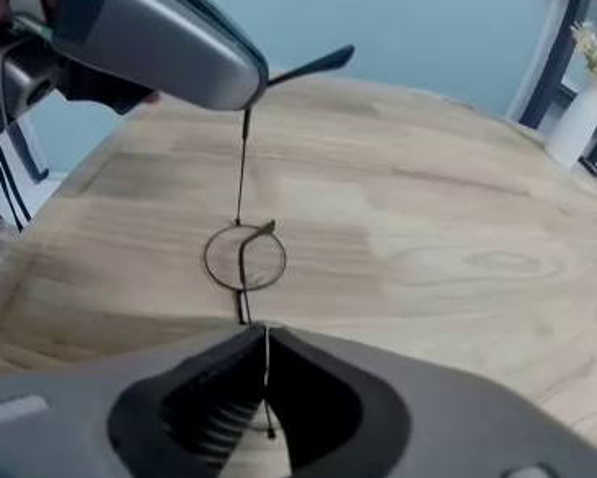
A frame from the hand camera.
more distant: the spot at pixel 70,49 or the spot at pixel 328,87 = The spot at pixel 328,87.
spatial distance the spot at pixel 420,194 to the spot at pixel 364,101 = 255 millimetres.
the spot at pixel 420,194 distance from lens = 232 millimetres.
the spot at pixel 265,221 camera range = 181 millimetres.
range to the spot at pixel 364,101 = 394 millimetres.
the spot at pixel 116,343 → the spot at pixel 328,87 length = 502 millimetres.
